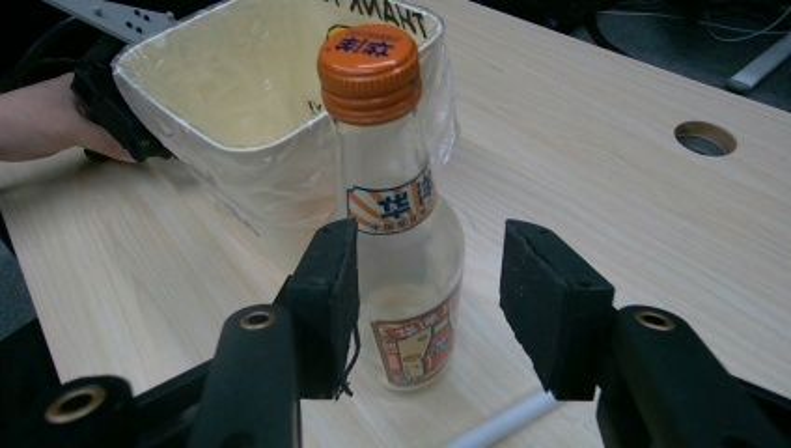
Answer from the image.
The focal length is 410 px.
Query: Identify the labelled bottle and give its position relative to the camera as x, y, z in meters, using the axes x right, y down, z forward.
Result: (0.006, 0.004, 0.137)
Query: Report x, y, z in meters for the white straw, relative to the camera, with axes x right, y down, z forward.
Result: (0.086, 0.107, 0.239)
